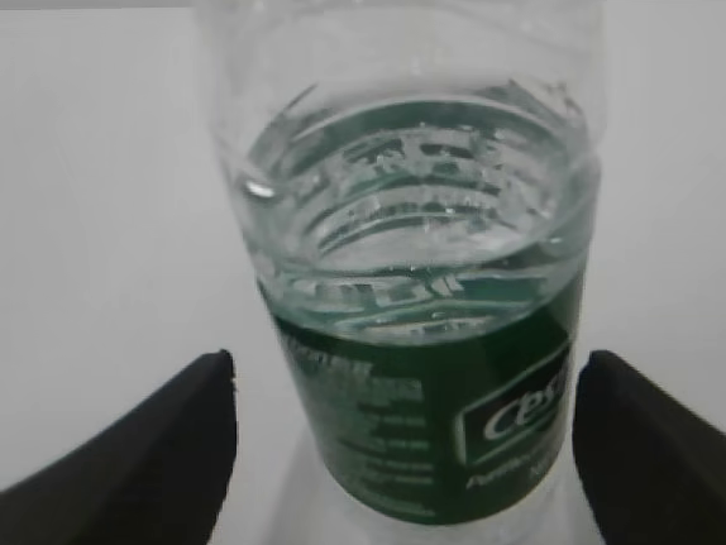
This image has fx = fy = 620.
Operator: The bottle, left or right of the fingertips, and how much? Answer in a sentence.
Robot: It comes to 0.6 cm to the right.
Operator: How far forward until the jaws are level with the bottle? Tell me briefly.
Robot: The bottle: 19.1 cm.
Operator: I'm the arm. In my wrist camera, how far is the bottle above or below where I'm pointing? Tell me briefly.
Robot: Approximately 1.0 cm up.
